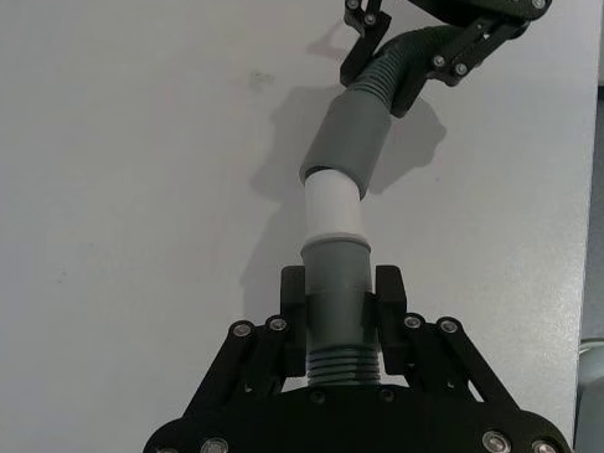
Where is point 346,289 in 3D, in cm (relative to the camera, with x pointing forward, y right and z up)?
(16.3, 1.5, -2.1)

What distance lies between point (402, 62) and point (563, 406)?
0.178m

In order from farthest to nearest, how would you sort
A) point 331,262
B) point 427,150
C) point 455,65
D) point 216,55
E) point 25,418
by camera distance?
point 216,55
point 427,150
point 25,418
point 455,65
point 331,262

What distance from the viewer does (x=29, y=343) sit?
0.261 m

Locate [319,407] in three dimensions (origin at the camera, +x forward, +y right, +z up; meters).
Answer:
(0.111, 0.004, -0.041)

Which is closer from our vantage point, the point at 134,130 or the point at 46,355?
the point at 46,355

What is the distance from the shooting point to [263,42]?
347 mm

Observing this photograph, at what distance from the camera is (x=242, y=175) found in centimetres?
29.4

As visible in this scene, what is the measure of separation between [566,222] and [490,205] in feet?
0.135

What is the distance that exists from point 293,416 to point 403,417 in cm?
2.5

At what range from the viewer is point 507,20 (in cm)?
21.3

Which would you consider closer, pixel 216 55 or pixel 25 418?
pixel 25 418

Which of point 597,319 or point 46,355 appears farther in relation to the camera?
point 597,319

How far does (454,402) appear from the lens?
0.364 feet

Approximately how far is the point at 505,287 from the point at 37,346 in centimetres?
24.6

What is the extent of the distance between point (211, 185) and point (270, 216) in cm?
4.3

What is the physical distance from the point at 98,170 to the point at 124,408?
0.147 m

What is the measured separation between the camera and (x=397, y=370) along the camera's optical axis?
0.151m

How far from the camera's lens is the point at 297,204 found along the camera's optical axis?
0.281m

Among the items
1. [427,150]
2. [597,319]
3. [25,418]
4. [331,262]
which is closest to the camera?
[331,262]

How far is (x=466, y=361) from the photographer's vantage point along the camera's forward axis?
0.138m

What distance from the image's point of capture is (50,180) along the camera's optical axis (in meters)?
0.309

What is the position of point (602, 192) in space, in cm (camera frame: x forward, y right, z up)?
(118.1, 75.2, 8.4)
